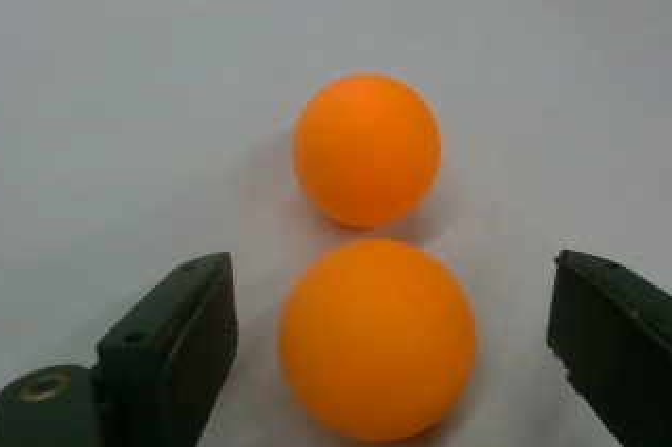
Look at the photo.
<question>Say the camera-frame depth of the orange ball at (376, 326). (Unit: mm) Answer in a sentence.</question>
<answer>The camera sees the orange ball at (376, 326) at a depth of 80 millimeters.</answer>
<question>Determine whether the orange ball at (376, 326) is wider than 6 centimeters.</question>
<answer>no</answer>
